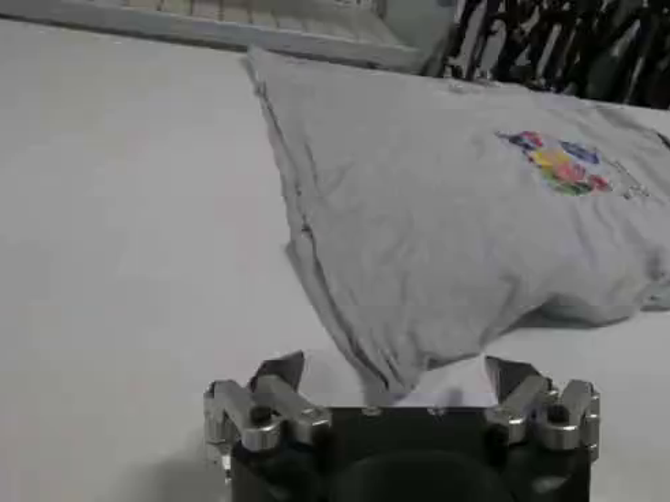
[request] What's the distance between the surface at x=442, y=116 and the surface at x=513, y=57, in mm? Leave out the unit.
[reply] 707
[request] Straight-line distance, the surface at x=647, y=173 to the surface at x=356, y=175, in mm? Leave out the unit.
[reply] 386
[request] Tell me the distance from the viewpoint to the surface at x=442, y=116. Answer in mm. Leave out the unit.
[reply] 546
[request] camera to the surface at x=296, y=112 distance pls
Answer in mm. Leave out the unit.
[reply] 478
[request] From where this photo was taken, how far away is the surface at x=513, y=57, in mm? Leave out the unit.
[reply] 1095
